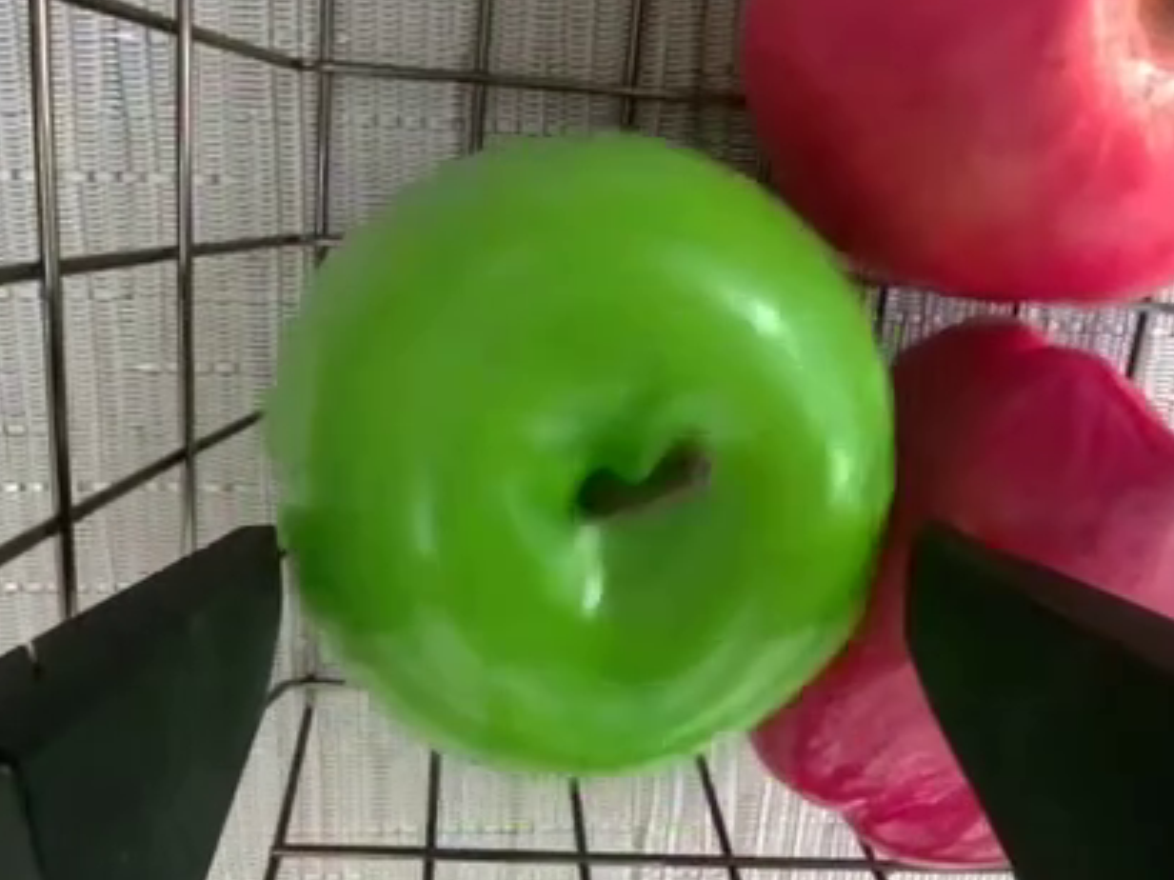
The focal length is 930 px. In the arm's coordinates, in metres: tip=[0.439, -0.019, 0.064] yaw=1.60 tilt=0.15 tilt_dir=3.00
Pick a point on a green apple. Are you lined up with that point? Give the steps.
Green apple: pixel (581, 447)
Where the gripper would land: (612, 572)
Gap right in the image: about -0.006 m
Gap up in the image: about 0.017 m
Image right, in the arm's axes = (cos(yaw), sin(yaw)) = (cos(1.60), sin(1.60)) = (-0.029, 1.000)
Image up, in the arm's axes = (-sin(yaw), cos(yaw)) = (-1.000, -0.029)
Move = gap right * image right + gap up * image up = -0.006 * (-0.029, 1.000) + 0.017 * (-1.000, -0.029) = (-0.017, -0.006) m
Target = tip + move = (0.439, -0.019) + (-0.017, -0.006) = (0.422, -0.025) m
Distance to move = sqrt((-0.017)^2 + (-0.006)^2) = 0.018 m
Lined up (within 0.02 m)? 0.018 < 0.02, so yes
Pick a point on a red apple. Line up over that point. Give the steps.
Red apple: pixel (1086, 84)
Where the gripper would land: (612, 572)
Gap right in the image: about 0.049 m
Gap up in the image: about 0.055 m
Image right, in the arm's axes = (cos(yaw), sin(yaw)) = (cos(1.60), sin(1.60)) = (-0.029, 1.000)
Image up, in the arm's axes = (-sin(yaw), cos(yaw)) = (-1.000, -0.029)
Move = gap right * image right + gap up * image up = 0.049 * (-0.029, 1.000) + 0.055 * (-1.000, -0.029) = (-0.056, 0.047) m
Target = tip + move = (0.439, -0.019) + (-0.056, 0.047) = (0.383, 0.028) m
Distance to move = sqrt((-0.056)^2 + 0.047^2) = 0.073 m
Lined up before the move (within 0.02 m)? 0.073 >= 0.02, so no
